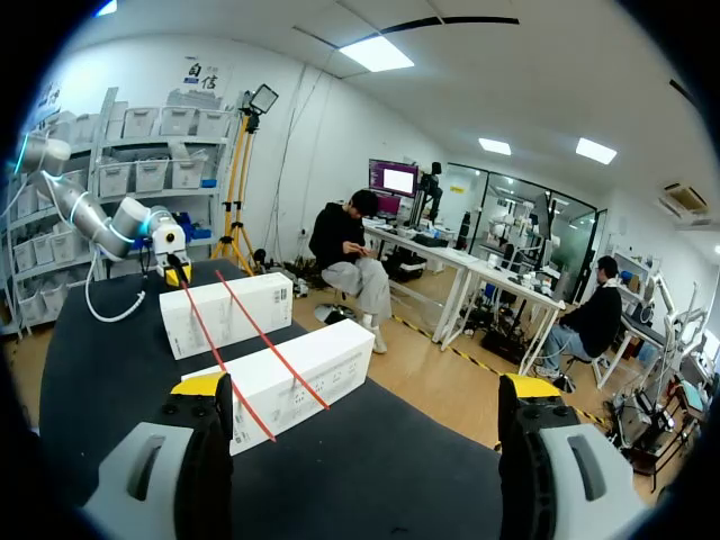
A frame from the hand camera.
Measure how far the spot at pixel (x=488, y=389) and the spot at pixel (x=282, y=268) are from each other. [m] Leave out the unit. 2.44
How far is the spot at pixel (x=412, y=344) located from the spot at pixel (x=438, y=189)? [m] Leave out the unit. 2.26
Where along the depth axis is the spot at pixel (x=438, y=189), counting from the camera? [m] Leave out the unit. 3.10
In three-dimensional space, how far apart are the spot at pixel (x=298, y=116) and the spot at pixel (x=482, y=158)? [m] Leave out the unit. 4.55
Of the two, the spot at pixel (x=488, y=389) and the spot at pixel (x=298, y=116), which one is farther back? spot at pixel (x=298, y=116)
depth of the spot at pixel (x=306, y=284)
[m] Leave out the unit. 2.48
i need the depth for the spot at pixel (x=482, y=158)
[m] Leave out the unit. 4.81
